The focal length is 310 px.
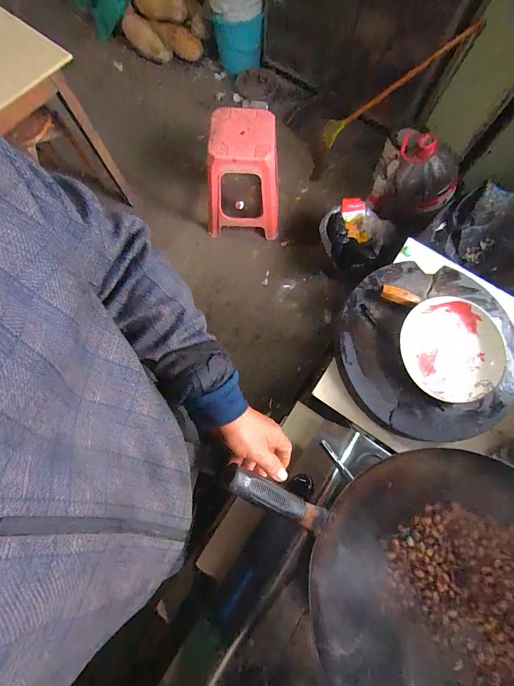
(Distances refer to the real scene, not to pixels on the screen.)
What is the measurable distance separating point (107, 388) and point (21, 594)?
15.0cm

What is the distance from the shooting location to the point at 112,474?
0.857 feet

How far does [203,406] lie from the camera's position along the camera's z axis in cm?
38.0

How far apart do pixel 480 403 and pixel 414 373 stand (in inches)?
5.36

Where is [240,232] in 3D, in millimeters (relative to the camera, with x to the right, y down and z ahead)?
(-86, -575, 1610)

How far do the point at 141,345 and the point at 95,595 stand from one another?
0.764 feet

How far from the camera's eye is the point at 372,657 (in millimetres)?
385

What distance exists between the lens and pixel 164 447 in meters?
0.313

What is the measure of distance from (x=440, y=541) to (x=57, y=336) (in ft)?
1.981

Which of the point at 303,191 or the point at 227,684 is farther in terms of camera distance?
the point at 303,191

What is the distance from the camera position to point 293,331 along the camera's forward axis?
5.180ft

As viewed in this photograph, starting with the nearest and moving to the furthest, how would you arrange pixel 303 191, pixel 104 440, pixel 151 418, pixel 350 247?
pixel 104 440 < pixel 151 418 < pixel 350 247 < pixel 303 191

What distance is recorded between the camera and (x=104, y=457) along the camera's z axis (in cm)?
26.2

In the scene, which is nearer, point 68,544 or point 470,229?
point 68,544

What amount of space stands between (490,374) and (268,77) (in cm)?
218.4

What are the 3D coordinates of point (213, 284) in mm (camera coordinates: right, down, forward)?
(-238, -318, 1672)

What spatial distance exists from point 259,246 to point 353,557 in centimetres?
141.7

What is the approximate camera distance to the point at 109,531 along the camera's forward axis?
24.4 cm

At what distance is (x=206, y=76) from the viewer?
85.07 inches

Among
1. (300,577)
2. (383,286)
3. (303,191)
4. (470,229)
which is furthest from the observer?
(303,191)

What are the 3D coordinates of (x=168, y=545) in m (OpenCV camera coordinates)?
(-0.088, 0.201, 0.307)

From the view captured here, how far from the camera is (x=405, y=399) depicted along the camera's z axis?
1.919ft
